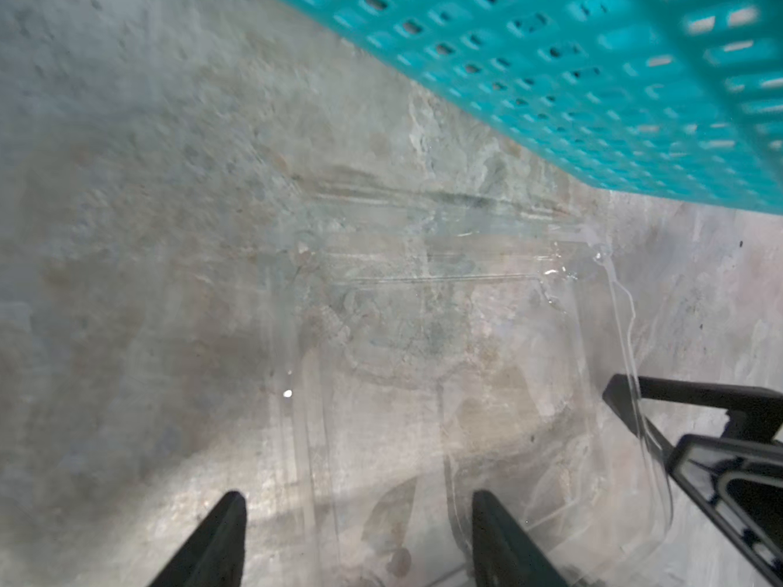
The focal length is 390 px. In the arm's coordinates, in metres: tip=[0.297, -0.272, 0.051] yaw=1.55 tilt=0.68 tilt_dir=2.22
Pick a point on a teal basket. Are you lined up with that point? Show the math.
Teal basket: at (705, 64)
Going straight down, the gripper lands at: (300, 445)
Offset right in the picture ≈ 0.046 m
Offset up in the picture ≈ 0.090 m
Picture right, in the arm's axes = (cos(yaw), sin(yaw)) = (cos(1.55), sin(1.55)) = (0.021, 1.000)
Picture up, in the arm's axes = (-sin(yaw), cos(yaw)) = (-1.000, 0.021)
Move = offset right × picture right + offset up × picture up = 0.046 × (0.021, 1.000) + 0.090 × (-1.000, 0.021) = (-0.089, 0.048) m
Goal = tip + move = (0.297, -0.272) + (-0.089, 0.048) = (0.208, -0.224) m
Length of the move = √((-0.089)² + 0.048²) = 0.101 m
Lined up (within 0.02 m)? 0.101 ≥ 0.02, so no
